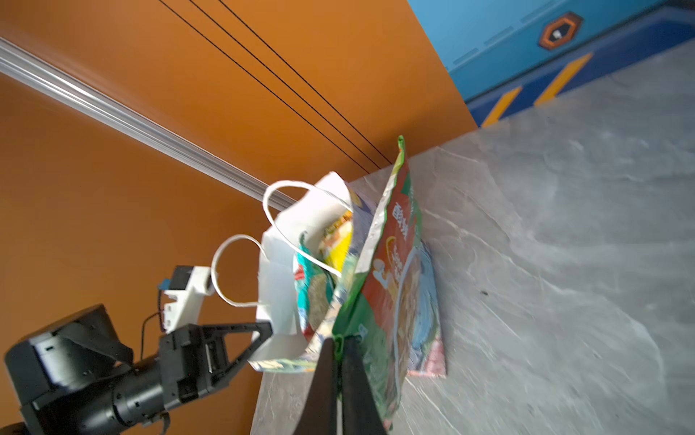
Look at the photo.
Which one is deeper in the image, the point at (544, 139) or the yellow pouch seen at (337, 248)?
Checking the yellow pouch seen at (337, 248) against the point at (544, 139), the farther from the camera turns out to be the point at (544, 139).
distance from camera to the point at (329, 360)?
Judging by eye, the point at (329, 360) is 7.9 cm from the camera.
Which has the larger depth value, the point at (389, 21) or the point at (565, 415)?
In this photo, of the point at (389, 21) and the point at (565, 415), the more distant one is the point at (389, 21).
